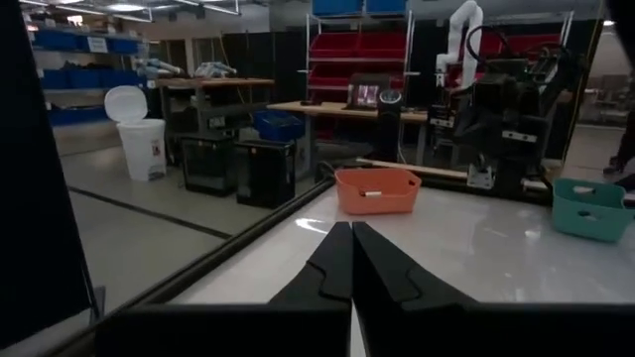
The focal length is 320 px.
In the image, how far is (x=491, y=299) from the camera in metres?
0.38

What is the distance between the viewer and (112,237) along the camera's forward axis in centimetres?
219.5

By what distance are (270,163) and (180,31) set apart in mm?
3635

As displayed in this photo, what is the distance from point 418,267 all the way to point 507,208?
665 millimetres

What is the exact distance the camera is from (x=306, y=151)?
3.71 metres

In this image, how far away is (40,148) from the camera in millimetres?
1176

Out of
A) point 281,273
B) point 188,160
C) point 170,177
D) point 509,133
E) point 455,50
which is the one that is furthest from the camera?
point 170,177

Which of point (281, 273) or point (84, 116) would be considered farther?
point (84, 116)

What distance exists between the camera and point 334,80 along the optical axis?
12.531ft

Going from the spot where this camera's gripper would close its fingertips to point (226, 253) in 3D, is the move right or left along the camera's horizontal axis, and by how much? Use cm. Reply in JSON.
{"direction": "left", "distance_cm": 14.0}

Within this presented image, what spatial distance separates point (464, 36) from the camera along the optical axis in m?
2.44

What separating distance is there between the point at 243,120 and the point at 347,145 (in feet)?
4.55

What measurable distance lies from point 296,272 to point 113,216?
2.63 metres

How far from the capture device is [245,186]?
2788 millimetres

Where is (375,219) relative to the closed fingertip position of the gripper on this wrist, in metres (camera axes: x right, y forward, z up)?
(0.091, 0.470, -0.050)

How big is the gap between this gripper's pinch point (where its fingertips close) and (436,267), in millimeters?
375

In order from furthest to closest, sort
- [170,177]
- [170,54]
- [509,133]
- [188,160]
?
[170,54] → [170,177] → [188,160] → [509,133]

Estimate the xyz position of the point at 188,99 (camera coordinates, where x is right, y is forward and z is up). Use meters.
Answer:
(-1.612, 3.923, 1.003)

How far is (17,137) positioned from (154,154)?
2292 millimetres

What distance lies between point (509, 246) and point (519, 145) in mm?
158

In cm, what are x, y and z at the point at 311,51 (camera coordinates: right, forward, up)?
(-10.4, 391.4, 159.2)

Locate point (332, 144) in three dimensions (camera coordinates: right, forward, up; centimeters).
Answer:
(15.7, 380.5, 43.9)

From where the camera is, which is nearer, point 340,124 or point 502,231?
point 502,231

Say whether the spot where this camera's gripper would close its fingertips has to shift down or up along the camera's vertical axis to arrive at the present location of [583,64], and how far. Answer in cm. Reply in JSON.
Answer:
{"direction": "up", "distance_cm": 27.6}

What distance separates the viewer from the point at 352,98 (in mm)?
3222

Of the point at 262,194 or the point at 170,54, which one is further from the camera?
the point at 170,54

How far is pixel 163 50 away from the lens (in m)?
4.86
